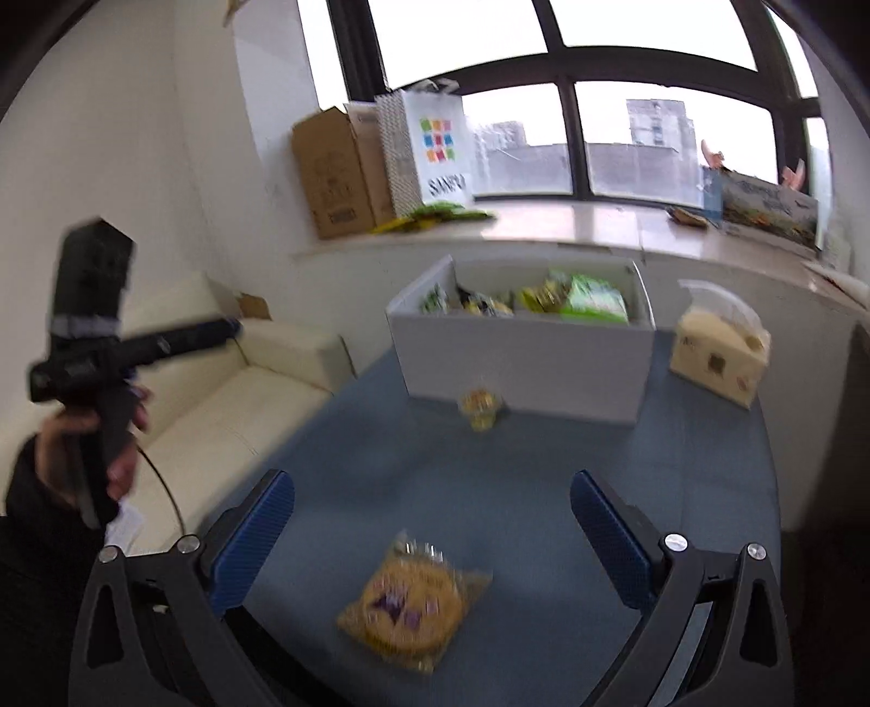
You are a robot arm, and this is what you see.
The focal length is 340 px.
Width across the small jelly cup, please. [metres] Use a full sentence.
Measured across, the small jelly cup comes to 0.042 m.
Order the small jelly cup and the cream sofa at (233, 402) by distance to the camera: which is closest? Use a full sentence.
Depth-wise, of the small jelly cup and the cream sofa, the nearer is the small jelly cup.
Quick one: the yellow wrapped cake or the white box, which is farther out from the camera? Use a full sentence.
Looking at the white box and the yellow wrapped cake, the one further back is the white box.
